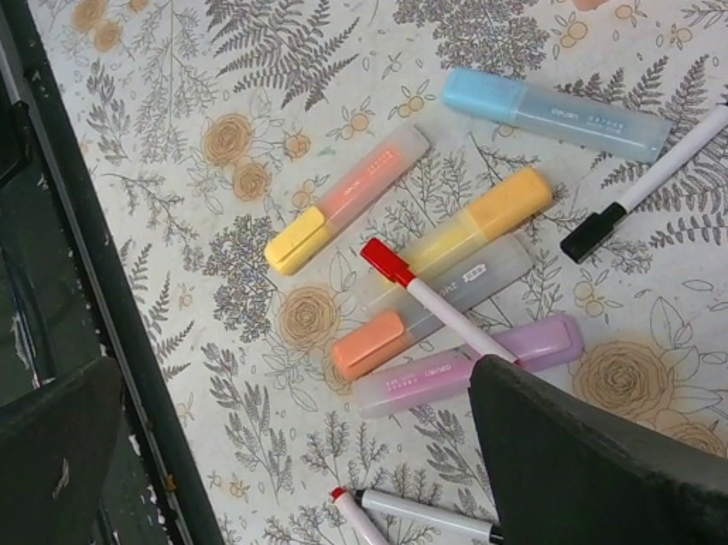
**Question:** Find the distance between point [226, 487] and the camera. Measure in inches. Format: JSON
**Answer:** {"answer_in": 14.1}

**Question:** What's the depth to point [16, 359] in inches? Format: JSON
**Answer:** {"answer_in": 17.2}

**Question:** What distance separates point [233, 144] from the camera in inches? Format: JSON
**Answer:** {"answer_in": 16.6}

